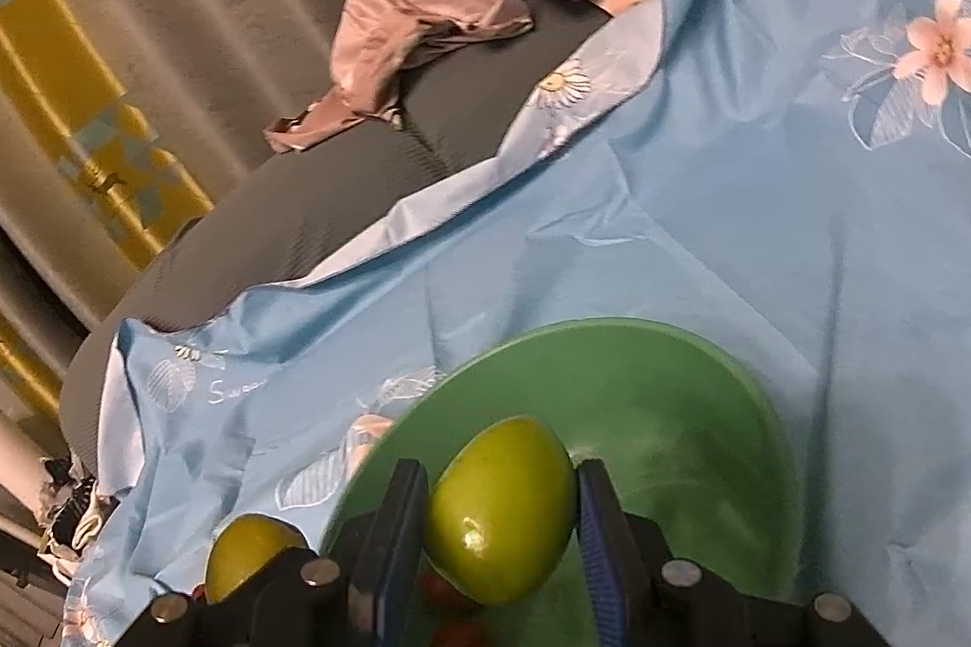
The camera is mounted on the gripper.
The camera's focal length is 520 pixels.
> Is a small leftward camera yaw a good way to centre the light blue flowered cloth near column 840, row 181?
no
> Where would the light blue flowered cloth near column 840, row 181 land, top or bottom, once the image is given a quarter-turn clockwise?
bottom
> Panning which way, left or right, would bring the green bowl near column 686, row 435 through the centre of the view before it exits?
right
